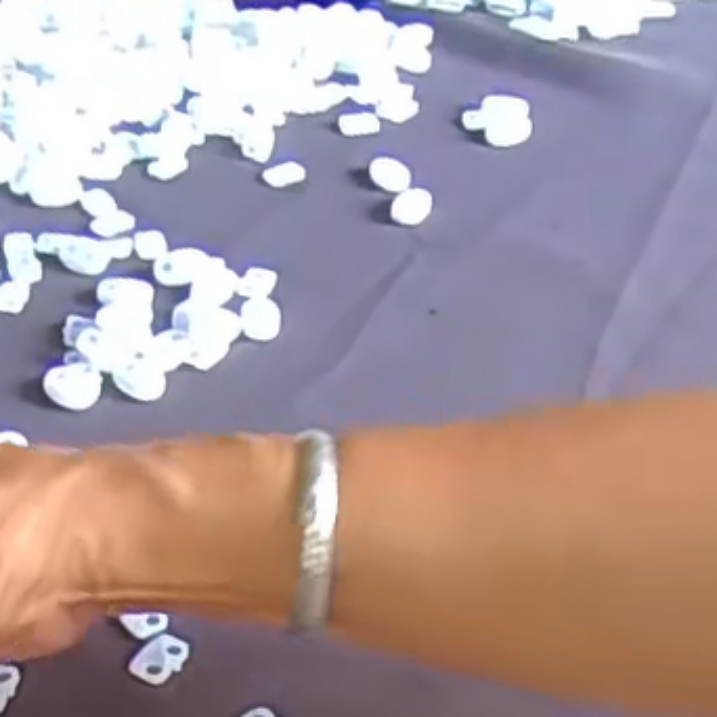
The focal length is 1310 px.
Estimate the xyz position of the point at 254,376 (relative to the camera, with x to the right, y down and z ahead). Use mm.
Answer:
(-40, 7, 501)

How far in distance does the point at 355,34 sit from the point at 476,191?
0.157 metres

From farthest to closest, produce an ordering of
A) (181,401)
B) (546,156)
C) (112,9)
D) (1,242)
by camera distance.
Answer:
1. (112,9)
2. (546,156)
3. (1,242)
4. (181,401)

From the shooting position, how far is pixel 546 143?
64.2cm

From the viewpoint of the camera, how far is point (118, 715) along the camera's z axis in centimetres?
36.7

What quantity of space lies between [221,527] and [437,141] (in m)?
0.362

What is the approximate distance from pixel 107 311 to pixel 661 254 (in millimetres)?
233

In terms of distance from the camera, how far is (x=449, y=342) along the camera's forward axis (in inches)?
20.63

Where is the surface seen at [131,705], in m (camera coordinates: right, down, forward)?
(-0.066, 0.101, 0.370)

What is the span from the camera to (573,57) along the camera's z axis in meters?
0.710

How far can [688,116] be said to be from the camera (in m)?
0.677

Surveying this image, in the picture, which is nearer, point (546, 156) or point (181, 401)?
point (181, 401)

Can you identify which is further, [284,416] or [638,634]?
[284,416]

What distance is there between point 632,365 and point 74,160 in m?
0.275

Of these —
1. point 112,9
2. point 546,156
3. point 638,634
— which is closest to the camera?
point 638,634

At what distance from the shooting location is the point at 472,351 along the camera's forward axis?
519 millimetres

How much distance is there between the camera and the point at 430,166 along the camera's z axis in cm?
61.4

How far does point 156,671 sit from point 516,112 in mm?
375

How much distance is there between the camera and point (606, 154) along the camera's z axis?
0.640m

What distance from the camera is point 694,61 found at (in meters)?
0.716

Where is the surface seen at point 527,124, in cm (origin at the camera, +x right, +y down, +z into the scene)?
(8.0, -11.1, 65.0)

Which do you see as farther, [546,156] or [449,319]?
[546,156]

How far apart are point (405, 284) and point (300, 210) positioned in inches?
2.95
